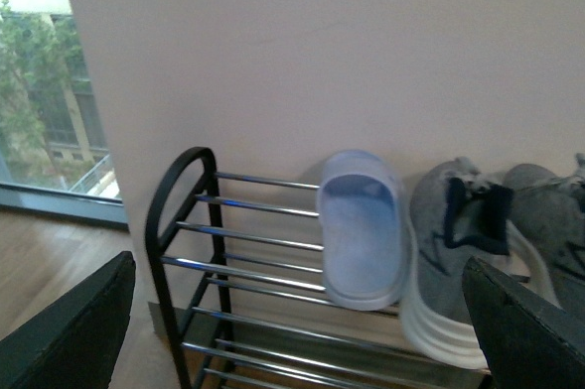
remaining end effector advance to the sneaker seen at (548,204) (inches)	8.4
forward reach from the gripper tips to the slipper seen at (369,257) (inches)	9.6
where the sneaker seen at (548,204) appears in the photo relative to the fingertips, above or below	above
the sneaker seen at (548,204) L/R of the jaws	right
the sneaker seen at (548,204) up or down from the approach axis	down
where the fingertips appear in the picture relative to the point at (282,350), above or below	above
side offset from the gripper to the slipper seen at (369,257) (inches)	right 3.9
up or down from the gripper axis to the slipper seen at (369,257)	down
